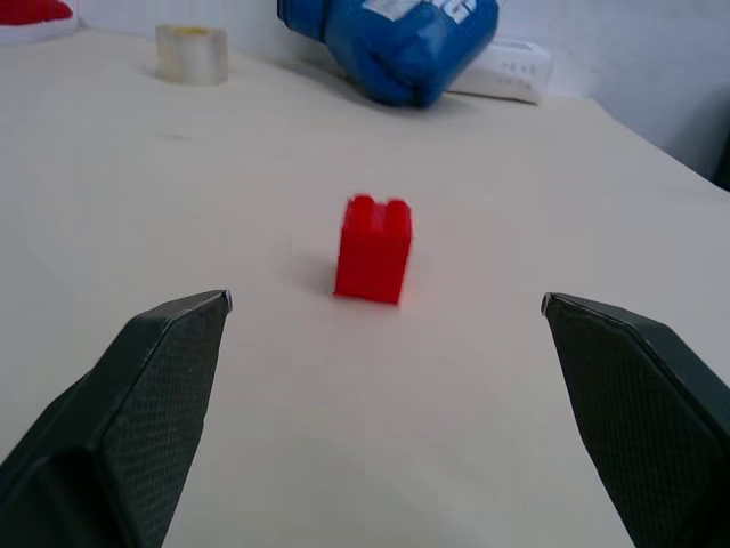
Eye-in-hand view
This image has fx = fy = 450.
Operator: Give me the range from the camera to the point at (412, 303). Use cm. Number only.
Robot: 21.9
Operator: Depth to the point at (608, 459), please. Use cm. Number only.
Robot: 7.5
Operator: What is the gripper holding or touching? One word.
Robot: Nothing
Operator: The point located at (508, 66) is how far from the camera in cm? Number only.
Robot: 63.8
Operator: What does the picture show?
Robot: A red toy brick stands on a pale tabletop between two dark gripper fingers, with a few other objects in the background.
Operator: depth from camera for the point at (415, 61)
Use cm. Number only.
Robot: 49.1
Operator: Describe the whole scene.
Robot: A red toy brick with studs on top stands on a pale, off-white table, with a dark, textured gripper finger on either side in the foreground. Toward the back are a roll of tape, a shiny blue padded object and a white device or case, with a red and white item partly visible at the top left. A pale wall is behind the table.
